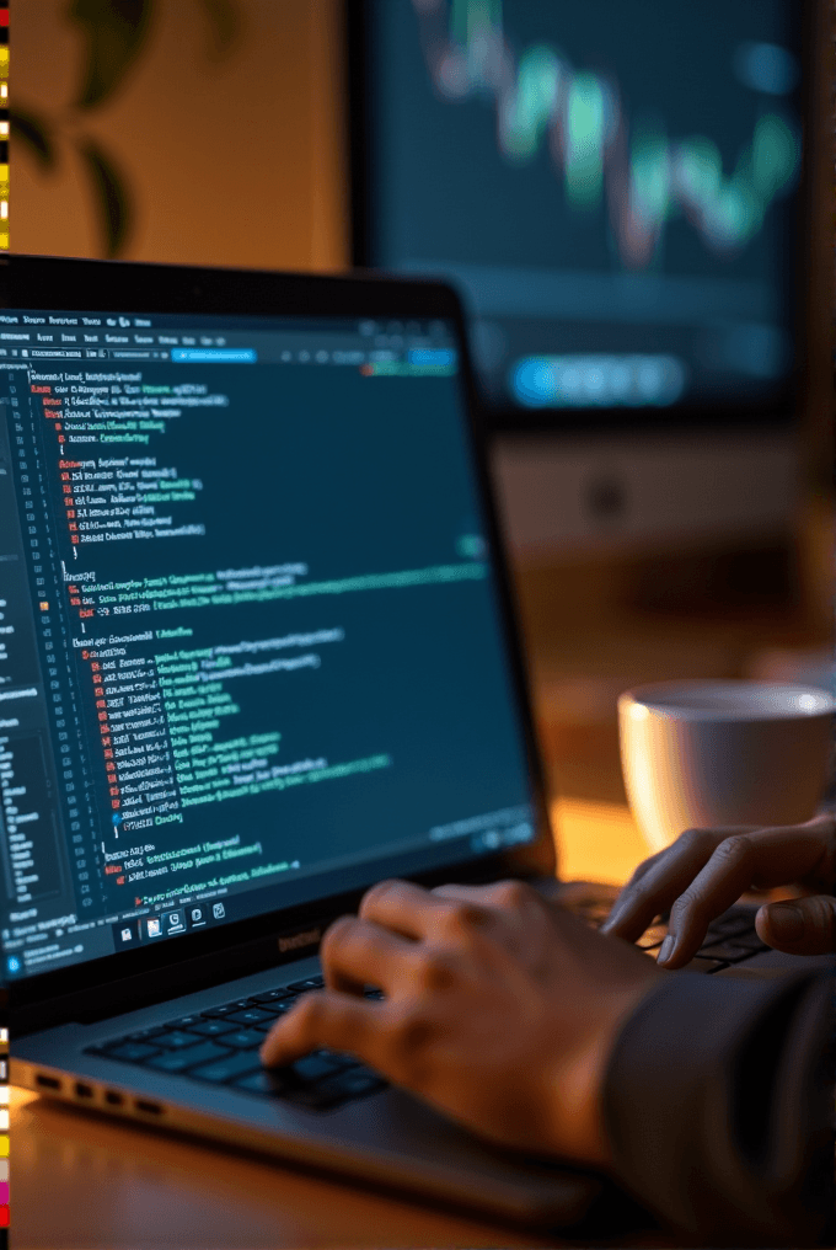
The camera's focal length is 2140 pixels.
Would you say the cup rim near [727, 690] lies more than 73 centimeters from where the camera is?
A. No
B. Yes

B. Yes

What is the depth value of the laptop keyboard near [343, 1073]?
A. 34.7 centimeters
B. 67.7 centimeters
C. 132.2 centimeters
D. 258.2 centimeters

B. 67.7 centimeters

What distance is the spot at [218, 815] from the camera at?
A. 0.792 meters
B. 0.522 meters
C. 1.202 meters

A. 0.792 meters

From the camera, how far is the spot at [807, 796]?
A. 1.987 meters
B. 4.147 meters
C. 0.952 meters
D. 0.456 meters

C. 0.952 meters

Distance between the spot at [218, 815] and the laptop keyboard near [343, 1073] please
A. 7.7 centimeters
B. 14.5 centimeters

B. 14.5 centimeters

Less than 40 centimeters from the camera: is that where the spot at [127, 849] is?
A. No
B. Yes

A. No

